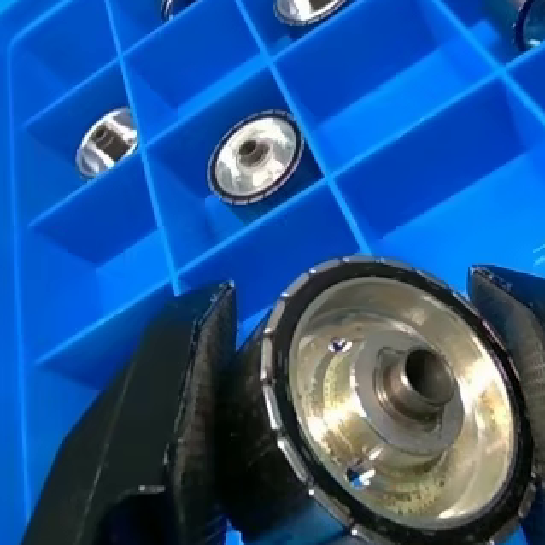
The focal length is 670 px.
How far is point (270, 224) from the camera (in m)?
0.18
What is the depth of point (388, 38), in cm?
21.7
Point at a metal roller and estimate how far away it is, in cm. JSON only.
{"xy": [376, 446], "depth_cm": 8.1}
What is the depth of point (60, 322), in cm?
21.0
